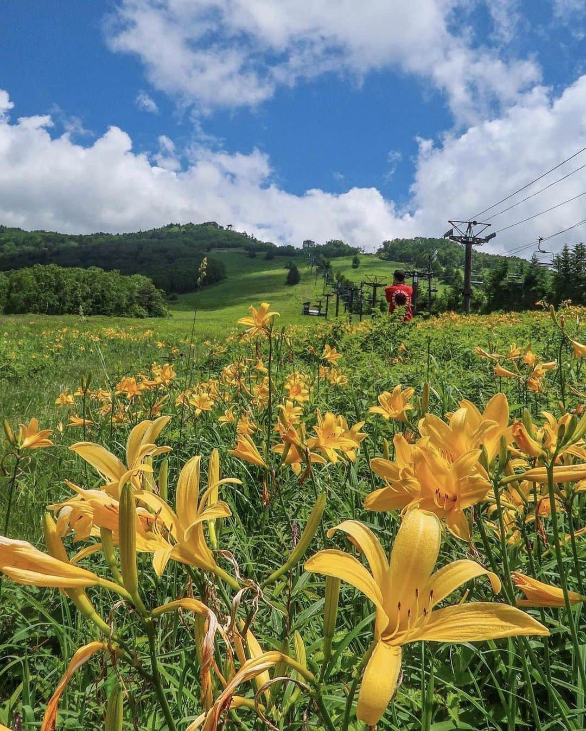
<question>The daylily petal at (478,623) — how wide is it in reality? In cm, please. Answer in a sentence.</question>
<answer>The width of the daylily petal at (478,623) is 1.7 centimetres.</answer>
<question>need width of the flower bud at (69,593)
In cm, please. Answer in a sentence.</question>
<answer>The width across the flower bud at (69,593) works out to 1.4 centimetres.</answer>
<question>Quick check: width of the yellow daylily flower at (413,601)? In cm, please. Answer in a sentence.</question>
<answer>The yellow daylily flower at (413,601) has a width of 11.5 centimetres.</answer>
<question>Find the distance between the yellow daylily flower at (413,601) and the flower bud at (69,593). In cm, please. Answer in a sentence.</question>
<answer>The yellow daylily flower at (413,601) and the flower bud at (69,593) are 17.2 centimetres apart.</answer>
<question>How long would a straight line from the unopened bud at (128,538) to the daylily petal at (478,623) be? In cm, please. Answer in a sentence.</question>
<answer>As the crow flies, the unopened bud at (128,538) to the daylily petal at (478,623) is 16.3 centimetres.</answer>
